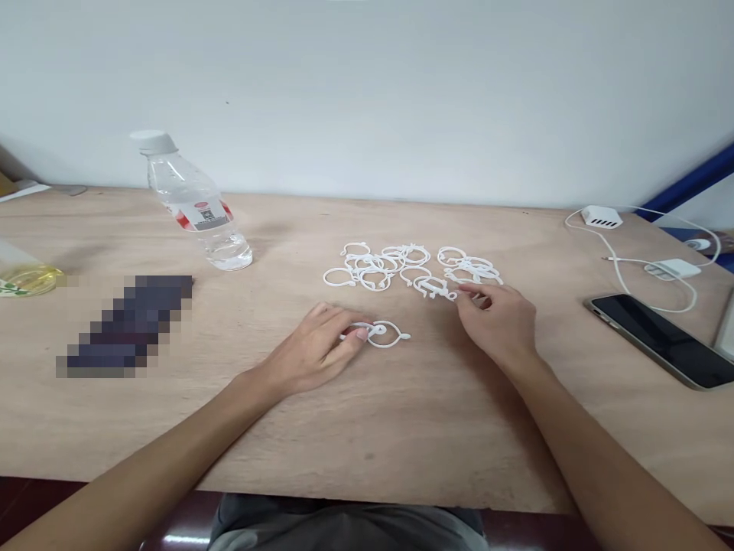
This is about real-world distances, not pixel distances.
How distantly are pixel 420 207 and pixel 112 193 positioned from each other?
721mm

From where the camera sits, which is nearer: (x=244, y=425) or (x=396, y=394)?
(x=244, y=425)

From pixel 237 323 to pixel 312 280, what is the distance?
0.127m

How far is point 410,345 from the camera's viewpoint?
0.295m

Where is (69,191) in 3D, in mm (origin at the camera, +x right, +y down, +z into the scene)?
(-704, -263, 499)

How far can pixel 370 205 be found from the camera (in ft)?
1.704

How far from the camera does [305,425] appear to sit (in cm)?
22.5

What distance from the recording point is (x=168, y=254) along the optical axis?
0.377 metres

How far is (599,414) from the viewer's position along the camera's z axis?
0.263 m

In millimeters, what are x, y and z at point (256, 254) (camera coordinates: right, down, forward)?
(-193, -50, 397)

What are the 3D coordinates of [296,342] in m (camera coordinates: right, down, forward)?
(-0.069, 0.085, 0.225)

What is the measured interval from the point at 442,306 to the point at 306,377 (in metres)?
0.219

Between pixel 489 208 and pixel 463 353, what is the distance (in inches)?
18.09

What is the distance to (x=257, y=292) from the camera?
33.2cm

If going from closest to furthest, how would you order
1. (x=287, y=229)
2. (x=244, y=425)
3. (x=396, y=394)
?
1. (x=244, y=425)
2. (x=396, y=394)
3. (x=287, y=229)

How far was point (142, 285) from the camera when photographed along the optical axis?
0.294 metres

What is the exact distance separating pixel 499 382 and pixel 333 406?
0.604ft

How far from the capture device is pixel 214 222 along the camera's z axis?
0.274 metres

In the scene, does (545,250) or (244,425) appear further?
(545,250)

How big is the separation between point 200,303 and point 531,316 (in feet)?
1.323

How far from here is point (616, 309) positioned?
63.6 centimetres

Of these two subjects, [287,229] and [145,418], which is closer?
[145,418]

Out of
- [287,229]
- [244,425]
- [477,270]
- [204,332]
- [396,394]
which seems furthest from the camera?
[287,229]
